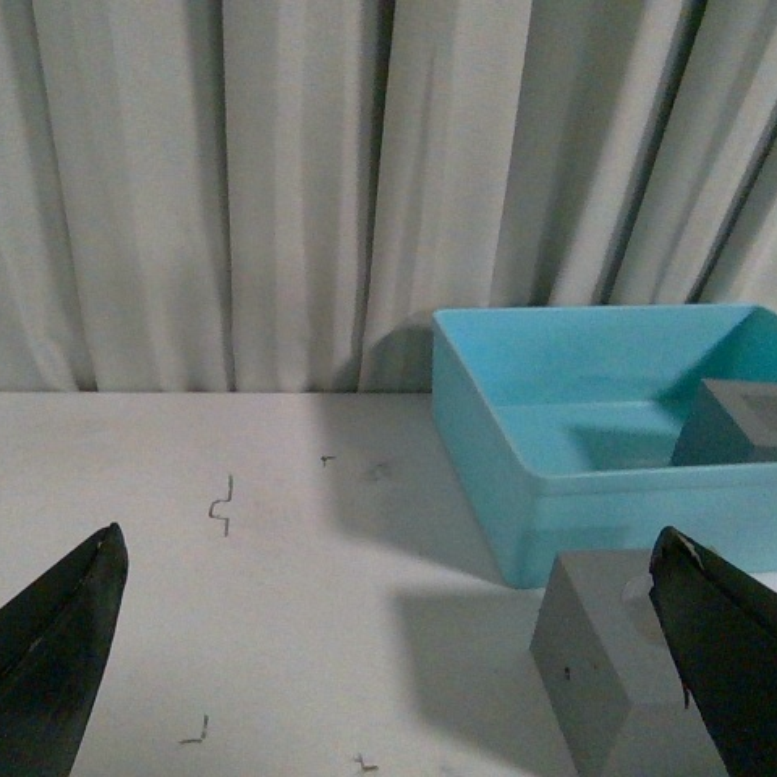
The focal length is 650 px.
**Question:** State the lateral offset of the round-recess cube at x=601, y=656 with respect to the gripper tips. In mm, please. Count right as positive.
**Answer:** 123

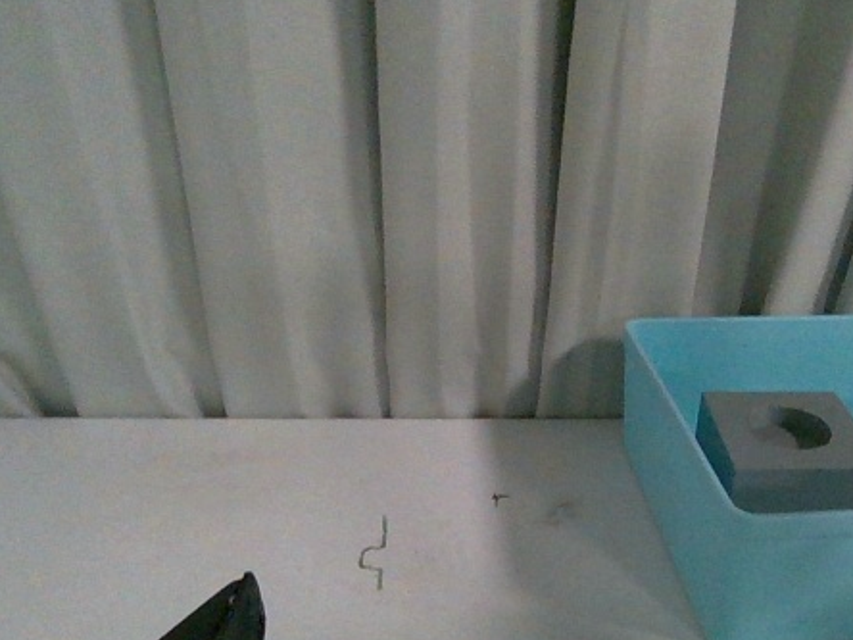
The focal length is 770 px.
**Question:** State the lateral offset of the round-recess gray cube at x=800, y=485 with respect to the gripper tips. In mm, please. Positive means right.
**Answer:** 164

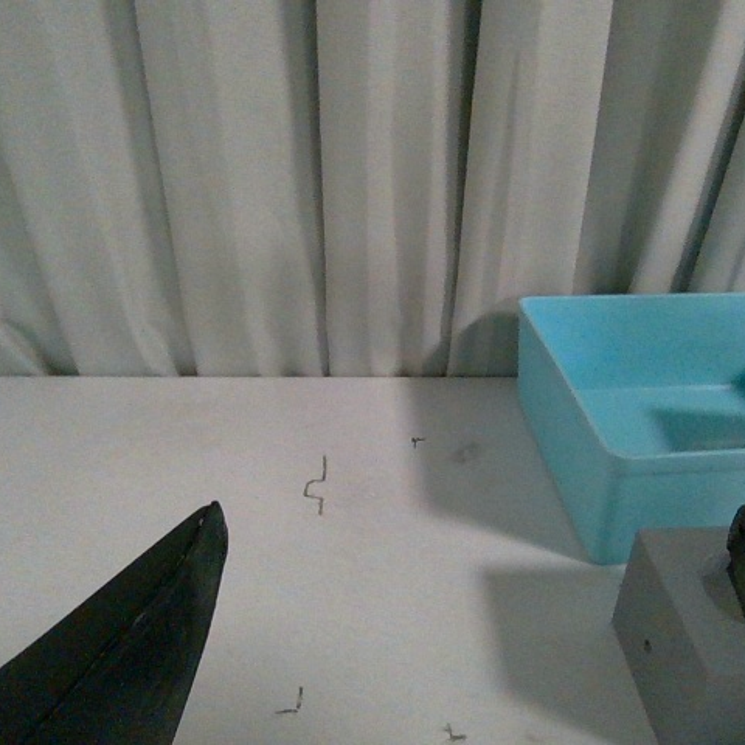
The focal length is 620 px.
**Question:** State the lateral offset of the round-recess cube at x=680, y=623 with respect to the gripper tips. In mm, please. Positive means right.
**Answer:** 122

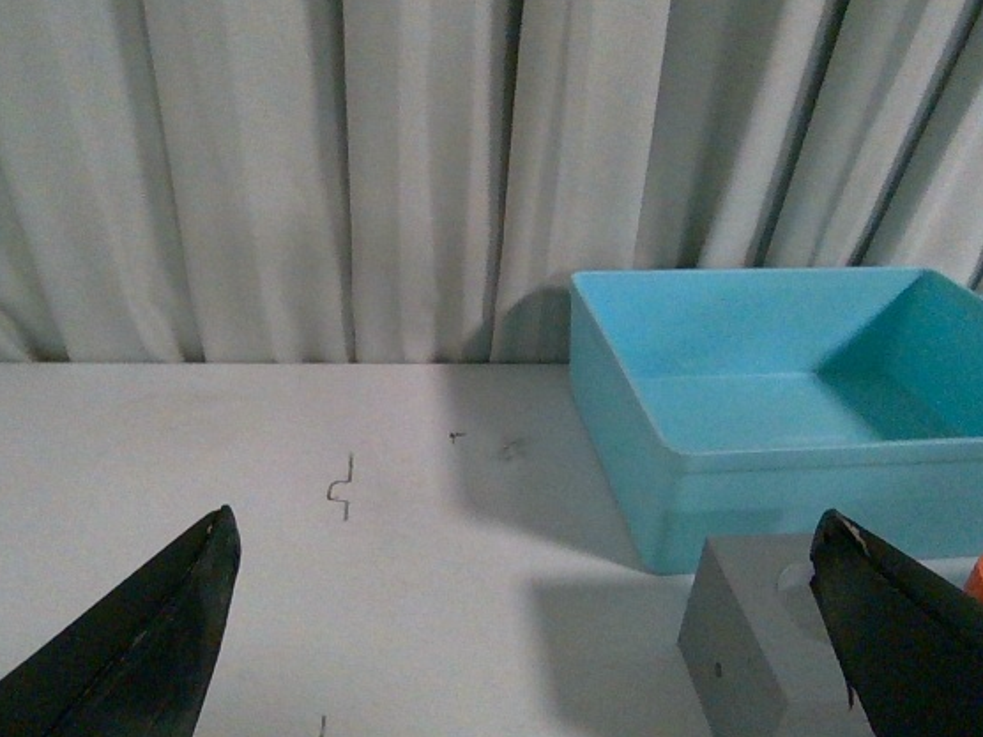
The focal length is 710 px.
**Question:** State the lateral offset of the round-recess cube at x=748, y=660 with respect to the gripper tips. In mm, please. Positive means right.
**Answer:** 122

